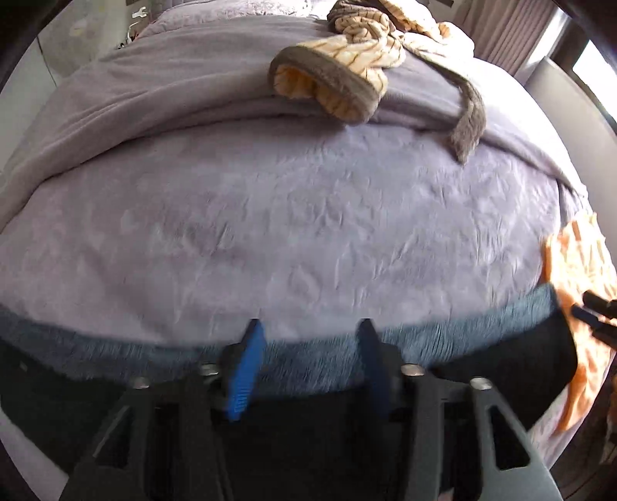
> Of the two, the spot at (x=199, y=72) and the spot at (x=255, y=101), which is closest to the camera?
The spot at (x=199, y=72) is nearer the lens.
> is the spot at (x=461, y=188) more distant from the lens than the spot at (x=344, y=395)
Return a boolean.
True
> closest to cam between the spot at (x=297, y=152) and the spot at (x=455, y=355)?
The spot at (x=455, y=355).
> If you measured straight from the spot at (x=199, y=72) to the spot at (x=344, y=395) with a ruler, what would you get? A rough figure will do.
About 28 centimeters, straight-line.
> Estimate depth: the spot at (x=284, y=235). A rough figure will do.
About 16 centimeters from the camera.
